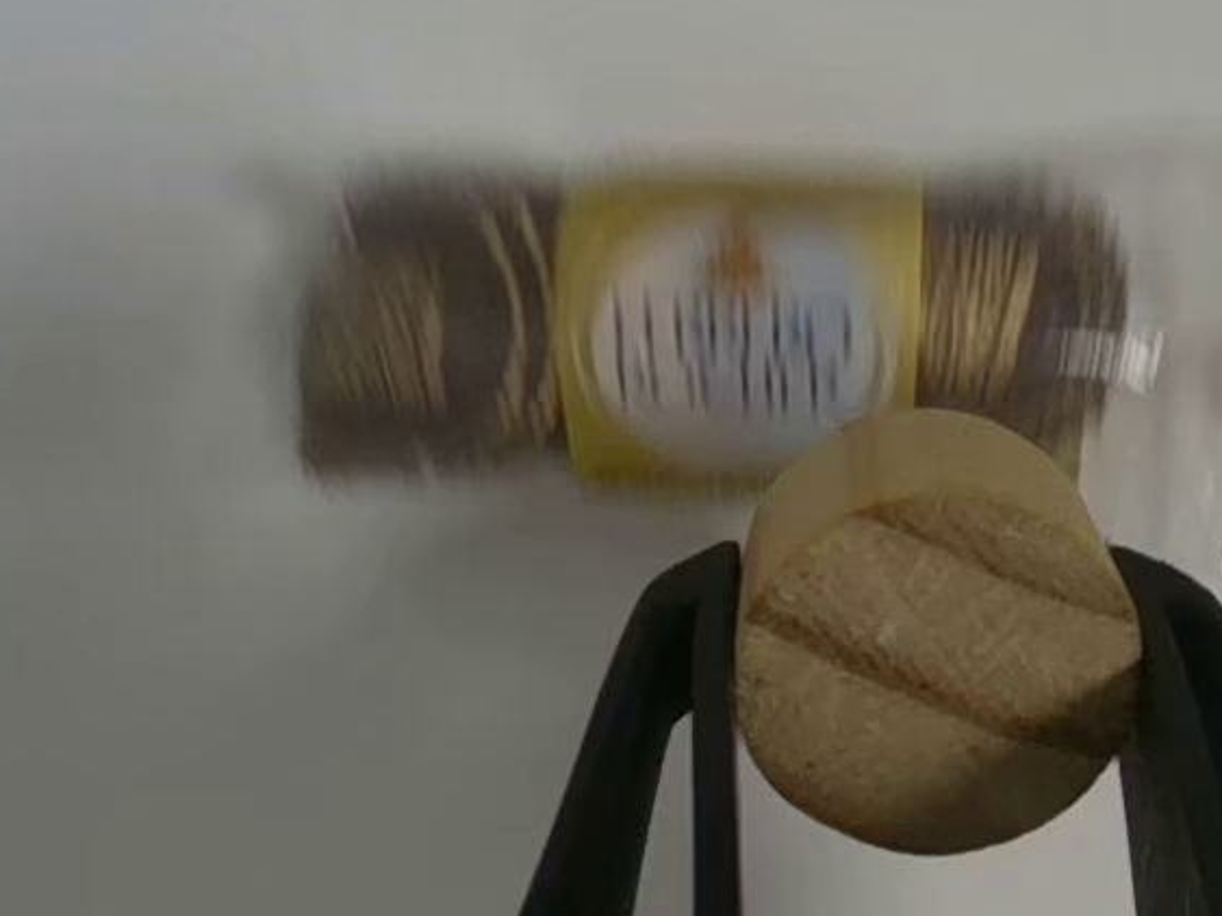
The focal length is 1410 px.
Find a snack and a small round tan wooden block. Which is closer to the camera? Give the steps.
Snack: pixel (726, 304), depth ~ 16.3 cm
Small round tan wooden block: pixel (936, 632), depth ~ 11.0 cm
Compare the depths: 11.0 < 16.3
Closer: small round tan wooden block
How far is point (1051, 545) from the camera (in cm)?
10.7
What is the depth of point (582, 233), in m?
0.164
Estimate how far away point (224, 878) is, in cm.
20.6
